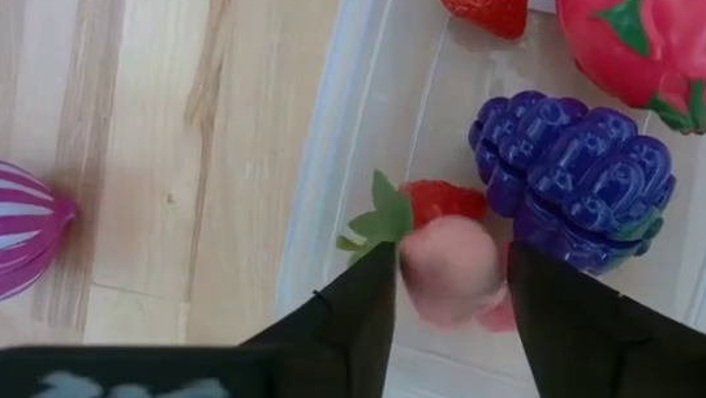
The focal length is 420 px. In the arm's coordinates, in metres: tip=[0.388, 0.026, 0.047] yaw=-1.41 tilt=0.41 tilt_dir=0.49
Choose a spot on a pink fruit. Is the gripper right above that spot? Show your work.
Pink fruit: at (31, 214)
Going straight down, the gripper lands at: (450, 257)
Offset right in the image ≈ -0.155 m
Offset up in the image ≈ 0.009 m
Image right, in the arm's axes = (cos(yaw), sin(yaw)) = (cos(-1.41), sin(-1.41)) = (0.160, -0.987)
Image up, in the arm's axes = (-sin(yaw), cos(yaw)) = (0.987, 0.160)
Move = offset right × image right + offset up × image up = -0.155 × (0.160, -0.987) + 0.009 × (0.987, 0.160) = (-0.016, 0.154) m
Goal = tip + move = (0.388, 0.026) + (-0.016, 0.154) = (0.372, 0.180) m
Length of the move = √((-0.016)² + 0.154²) = 0.155 m
Lined up (within 0.02 m)? 0.155 ≥ 0.02, so no
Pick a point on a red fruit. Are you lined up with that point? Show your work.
Red fruit: at (442, 199)
Going straight down, the gripper lands at: (450, 257)
Offset right in the image ≈ -0.004 m
Offset up in the image ≈ 0.015 m
Image right, in the arm's axes = (cos(yaw), sin(yaw)) = (cos(-1.41), sin(-1.41)) = (0.160, -0.987)
Image up, in the arm's axes = (-sin(yaw), cos(yaw)) = (0.987, 0.160)
Move = offset right × image right + offset up × image up = -0.004 × (0.160, -0.987) + 0.015 × (0.987, 0.160) = (0.014, 0.006) m
Goal = tip + move = (0.388, 0.026) + (0.014, 0.006) = (0.402, 0.032) m
Length of the move = √(0.014² + 0.006²) = 0.015 m
Lined up (within 0.02 m)? 0.015 < 0.02, so yes
